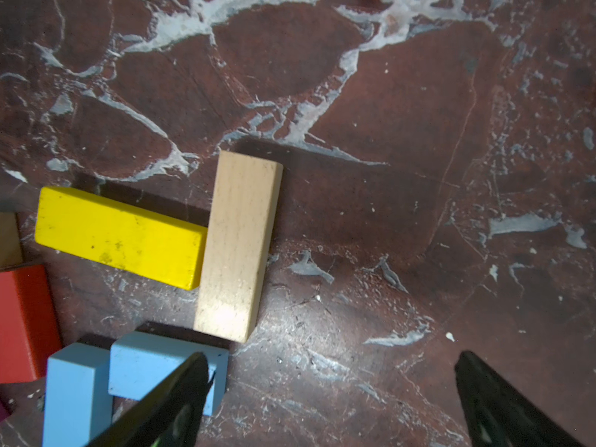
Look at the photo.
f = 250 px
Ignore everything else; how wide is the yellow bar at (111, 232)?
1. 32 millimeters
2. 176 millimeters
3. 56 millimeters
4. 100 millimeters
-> 1
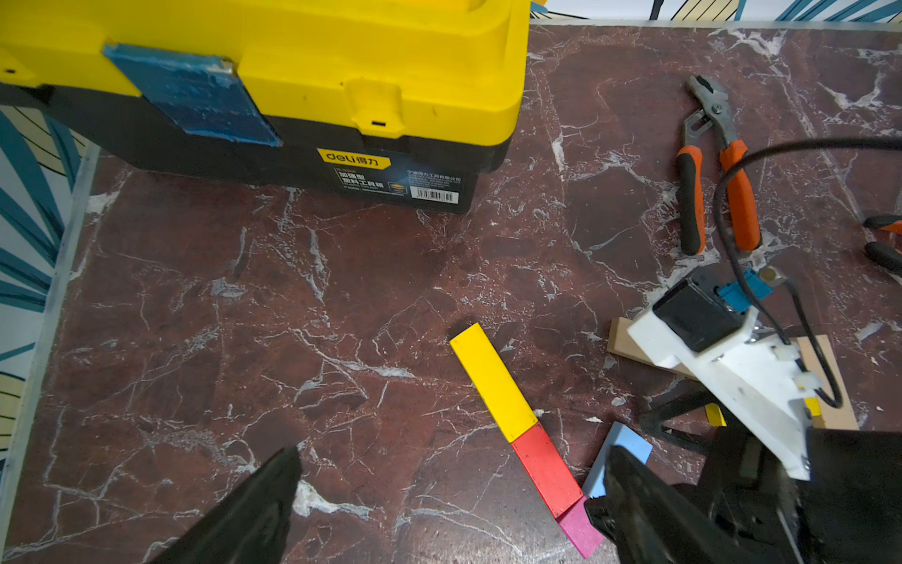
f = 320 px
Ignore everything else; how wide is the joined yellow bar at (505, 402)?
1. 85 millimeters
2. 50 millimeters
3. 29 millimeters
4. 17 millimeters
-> 3
